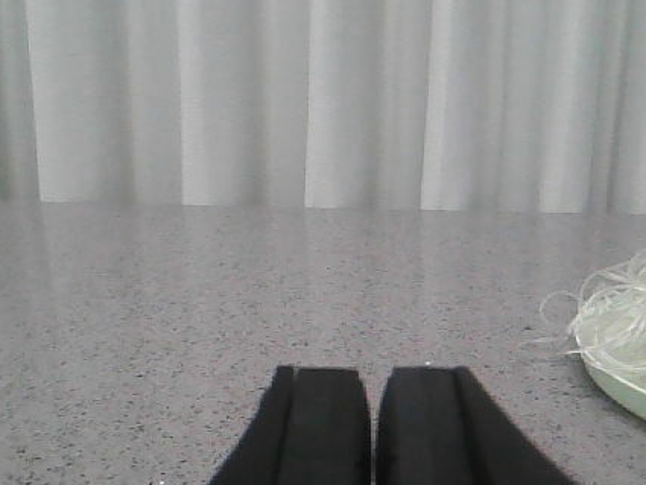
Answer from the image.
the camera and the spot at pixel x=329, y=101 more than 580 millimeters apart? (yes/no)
Yes.
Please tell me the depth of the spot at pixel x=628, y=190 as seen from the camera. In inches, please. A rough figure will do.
31
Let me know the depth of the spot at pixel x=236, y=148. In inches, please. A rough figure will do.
32
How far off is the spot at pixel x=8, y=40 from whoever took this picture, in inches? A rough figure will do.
32
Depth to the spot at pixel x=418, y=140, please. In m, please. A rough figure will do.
0.79
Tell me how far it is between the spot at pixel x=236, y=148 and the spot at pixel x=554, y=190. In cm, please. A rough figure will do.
35
